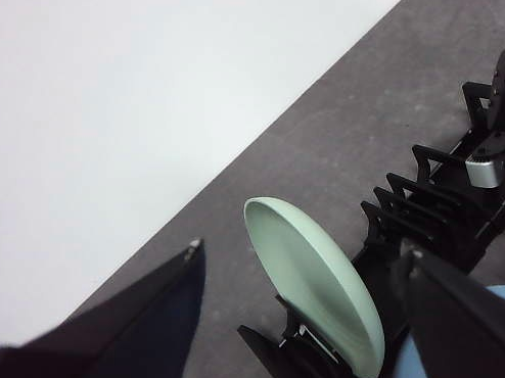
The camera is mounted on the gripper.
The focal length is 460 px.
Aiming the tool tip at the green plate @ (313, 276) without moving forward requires 1.2 centimetres to the right and 21.5 centimetres down.
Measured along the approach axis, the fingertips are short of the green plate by 30.4 centimetres.
